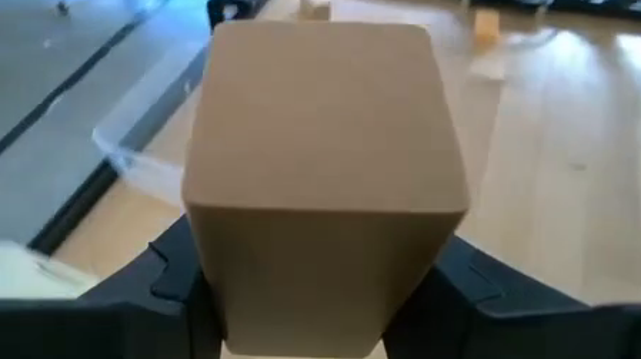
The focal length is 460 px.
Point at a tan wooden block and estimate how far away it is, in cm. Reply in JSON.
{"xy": [327, 161], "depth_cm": 5.2}
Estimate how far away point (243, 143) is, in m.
0.053
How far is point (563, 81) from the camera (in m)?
0.582
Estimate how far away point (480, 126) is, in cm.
54.5
